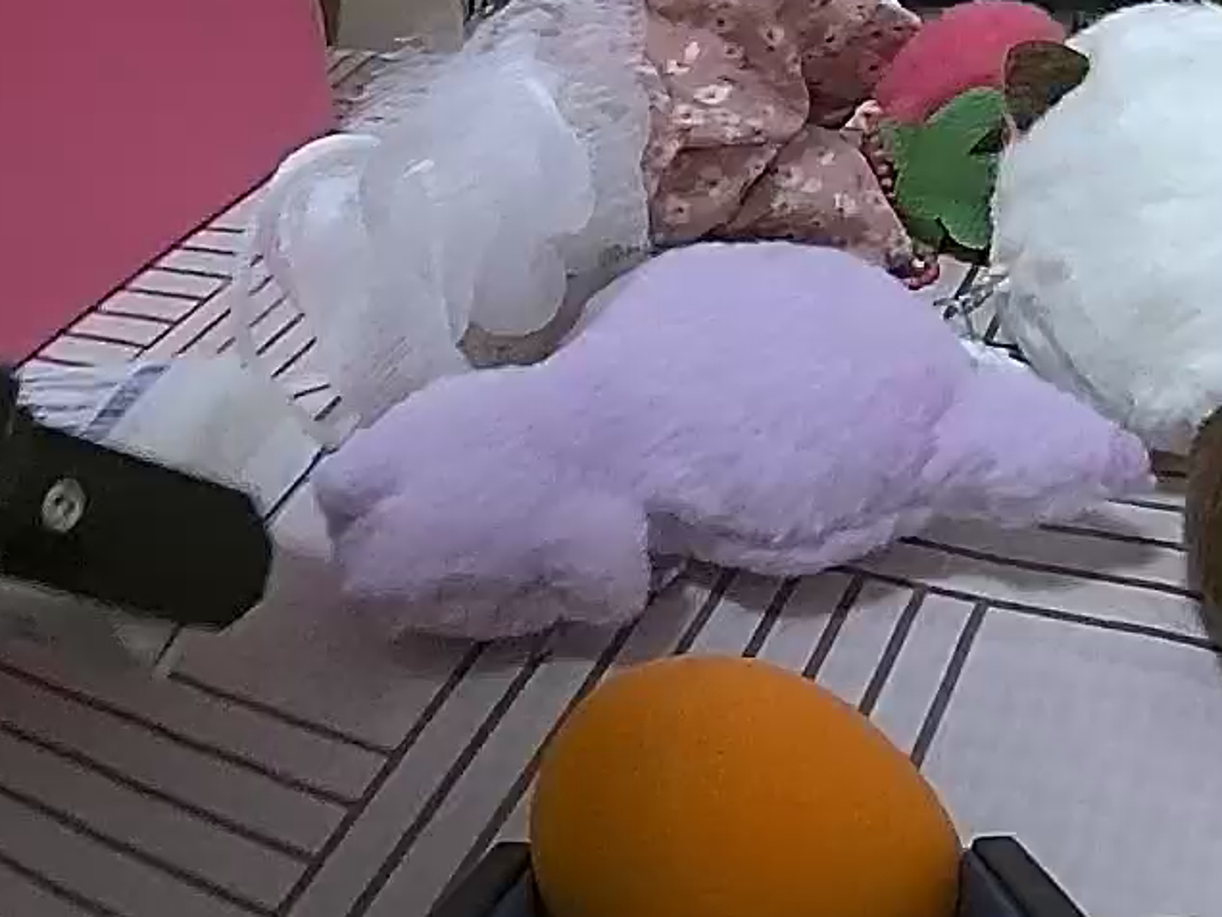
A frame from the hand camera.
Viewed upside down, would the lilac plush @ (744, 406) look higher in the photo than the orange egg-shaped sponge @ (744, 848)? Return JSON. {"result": "no"}
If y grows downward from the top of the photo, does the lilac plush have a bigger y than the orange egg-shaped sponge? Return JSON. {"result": "no"}
